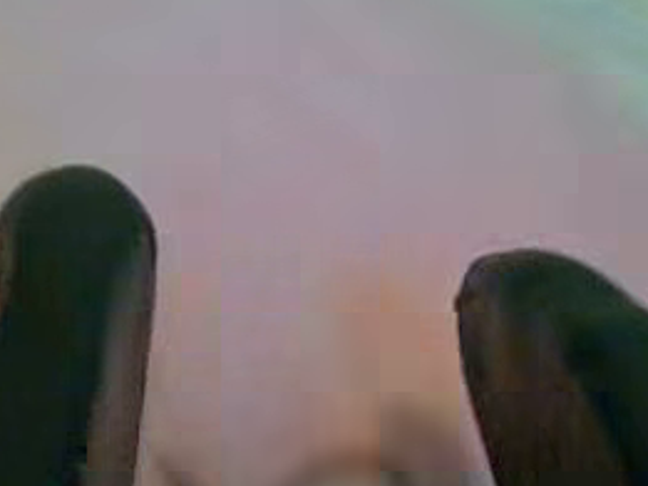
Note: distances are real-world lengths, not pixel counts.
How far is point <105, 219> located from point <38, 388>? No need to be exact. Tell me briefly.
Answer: 3 centimetres or so.
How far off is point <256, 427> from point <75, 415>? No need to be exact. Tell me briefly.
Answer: ~8 centimetres
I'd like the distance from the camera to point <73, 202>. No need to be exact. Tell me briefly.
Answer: About 9 centimetres from the camera.
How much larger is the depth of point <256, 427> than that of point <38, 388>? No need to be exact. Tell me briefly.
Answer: 7 centimetres more distance.
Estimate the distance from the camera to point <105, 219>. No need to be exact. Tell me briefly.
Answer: It's 9 centimetres away.
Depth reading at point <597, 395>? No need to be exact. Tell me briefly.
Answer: 8 centimetres, roughly.
